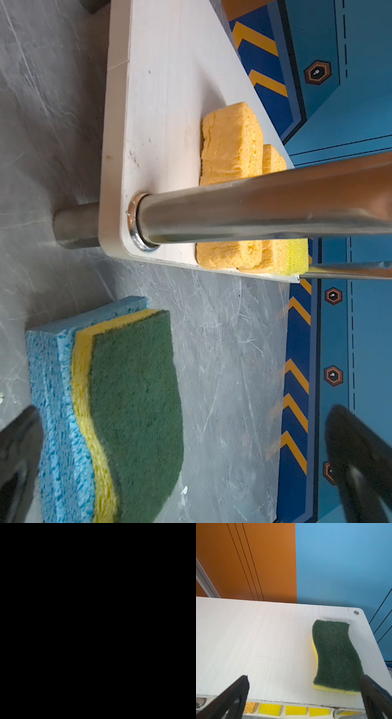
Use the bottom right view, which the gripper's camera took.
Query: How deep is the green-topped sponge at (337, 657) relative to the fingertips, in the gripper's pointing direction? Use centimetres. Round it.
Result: The approach depth from the fingertips to the green-topped sponge at (337, 657) is about 6 centimetres.
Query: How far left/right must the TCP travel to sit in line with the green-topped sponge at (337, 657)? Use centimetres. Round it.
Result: The lateral offset of the green-topped sponge at (337, 657) from the gripper fingertips is 5 centimetres to the right.
